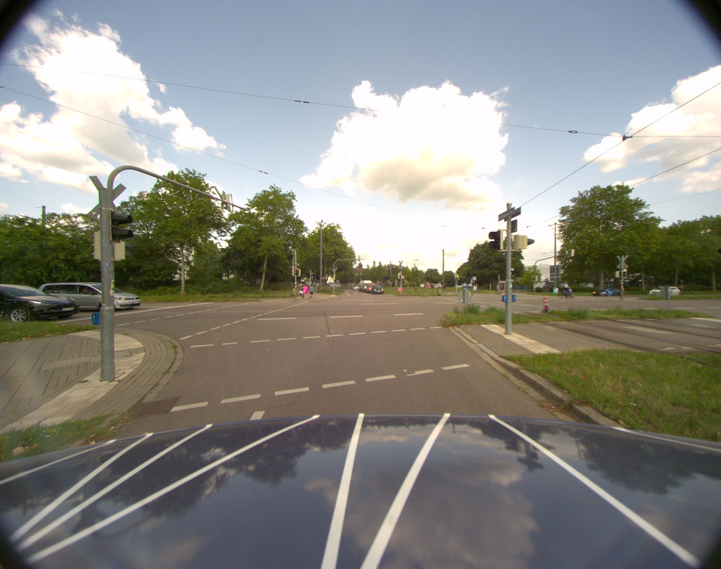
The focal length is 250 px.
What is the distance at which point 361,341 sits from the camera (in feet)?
23.9

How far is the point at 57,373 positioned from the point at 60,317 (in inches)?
350

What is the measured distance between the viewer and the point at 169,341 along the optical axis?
25.4 ft

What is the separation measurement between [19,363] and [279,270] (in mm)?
44085

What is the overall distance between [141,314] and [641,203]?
61213mm

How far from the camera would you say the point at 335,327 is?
9507mm

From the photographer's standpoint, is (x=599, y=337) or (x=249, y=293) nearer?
(x=599, y=337)

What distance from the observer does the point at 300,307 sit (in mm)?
17036

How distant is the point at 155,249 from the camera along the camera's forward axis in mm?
36796

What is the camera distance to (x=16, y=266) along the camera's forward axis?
1015 inches

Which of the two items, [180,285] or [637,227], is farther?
[637,227]

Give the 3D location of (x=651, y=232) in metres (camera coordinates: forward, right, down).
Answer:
(42.14, 48.10, -9.20)

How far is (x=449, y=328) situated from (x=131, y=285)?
41131 mm

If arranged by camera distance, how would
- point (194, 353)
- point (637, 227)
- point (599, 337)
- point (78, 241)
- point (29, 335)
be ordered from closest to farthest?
1. point (194, 353)
2. point (599, 337)
3. point (29, 335)
4. point (78, 241)
5. point (637, 227)

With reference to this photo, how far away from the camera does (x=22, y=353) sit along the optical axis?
6.39m

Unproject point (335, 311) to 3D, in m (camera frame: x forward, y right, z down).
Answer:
(14.69, -1.56, 1.41)

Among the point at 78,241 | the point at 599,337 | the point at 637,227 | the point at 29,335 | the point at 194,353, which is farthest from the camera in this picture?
the point at 637,227

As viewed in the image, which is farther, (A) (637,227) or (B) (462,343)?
(A) (637,227)

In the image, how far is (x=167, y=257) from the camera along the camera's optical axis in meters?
34.8

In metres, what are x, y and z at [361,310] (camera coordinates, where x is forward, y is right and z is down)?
(15.48, -0.01, 1.39)

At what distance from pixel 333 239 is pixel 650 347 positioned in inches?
1720

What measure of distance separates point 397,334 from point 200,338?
20.5ft

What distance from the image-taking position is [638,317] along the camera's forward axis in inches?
444
